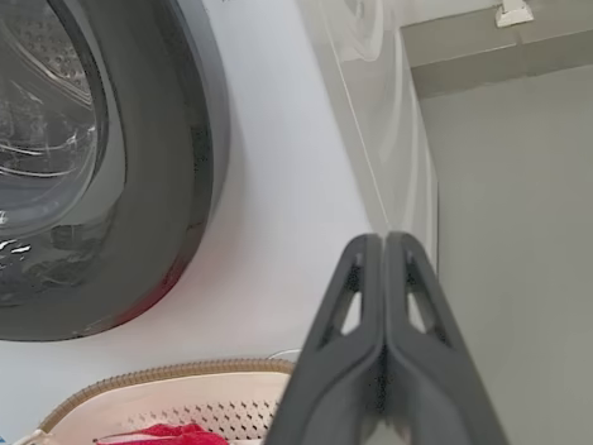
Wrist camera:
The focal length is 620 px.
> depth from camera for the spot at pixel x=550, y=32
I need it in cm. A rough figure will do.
113 cm
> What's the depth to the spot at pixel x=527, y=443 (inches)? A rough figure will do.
23 in
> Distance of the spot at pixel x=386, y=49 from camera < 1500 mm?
yes
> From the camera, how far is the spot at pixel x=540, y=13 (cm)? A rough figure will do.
119 cm
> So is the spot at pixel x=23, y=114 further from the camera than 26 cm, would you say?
yes
